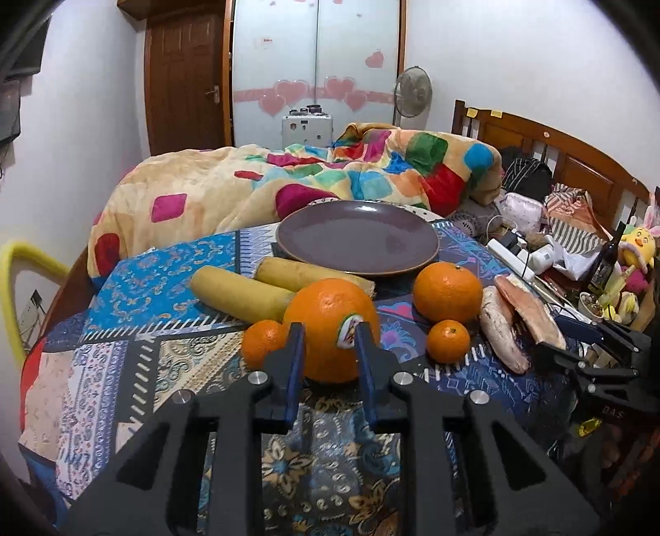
Operator: Estimate depth: the surface at column 491, row 195. Measure in cm. Use a full sentence.
Robot: The surface at column 491, row 195 appears at a camera distance of 71.1 cm.
Operator: What's the z-distance of the surface at column 190, row 253 from the camera? Measure in cm. Use a full sentence.
Robot: The surface at column 190, row 253 has a depth from the camera of 29.3 cm.
Operator: Camera-to-plate @ column 357, row 238 range? Measure in cm. Use a full sentence.
Robot: The depth of the plate @ column 357, row 238 is 31.3 cm.
